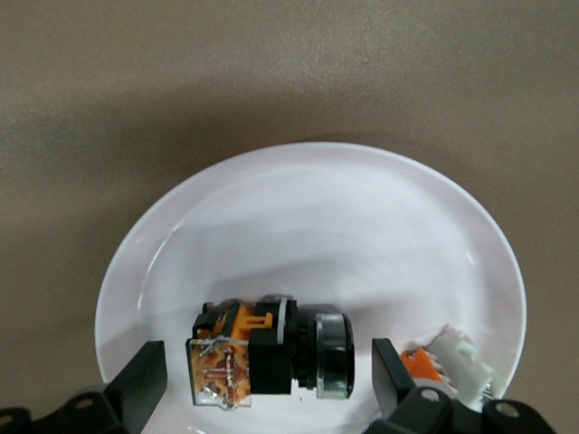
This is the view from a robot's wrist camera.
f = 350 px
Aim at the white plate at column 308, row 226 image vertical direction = up
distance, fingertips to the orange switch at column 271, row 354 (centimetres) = 2.7
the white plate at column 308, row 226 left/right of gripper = right
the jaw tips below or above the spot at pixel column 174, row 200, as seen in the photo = below
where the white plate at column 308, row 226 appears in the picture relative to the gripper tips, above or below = above
